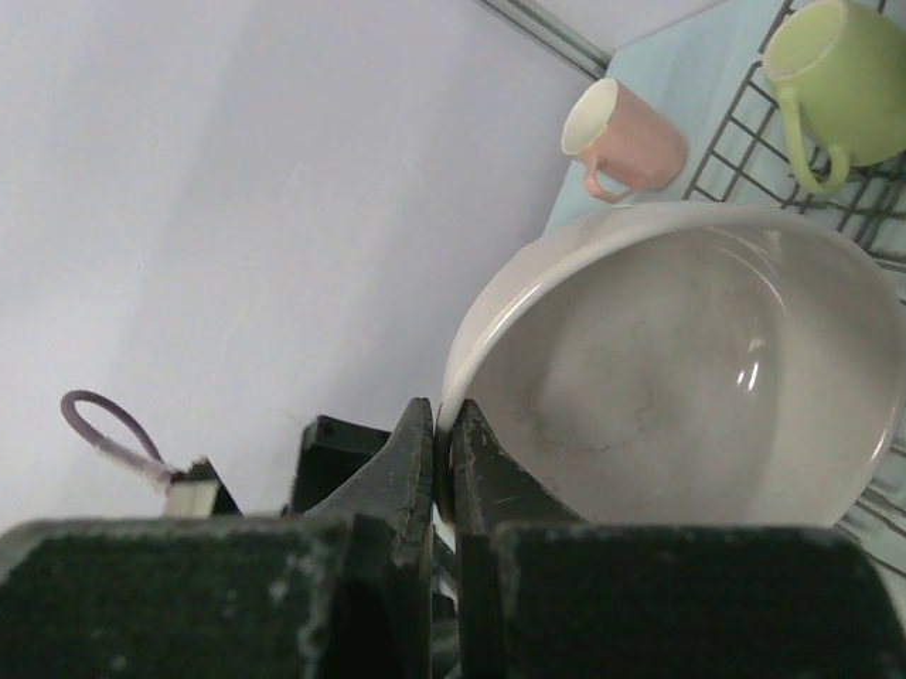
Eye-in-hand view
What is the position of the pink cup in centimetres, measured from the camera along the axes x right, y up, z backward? (17.1, 19.4, -59.1)
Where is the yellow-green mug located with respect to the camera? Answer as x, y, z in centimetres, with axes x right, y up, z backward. (26.3, 16.8, -38.7)
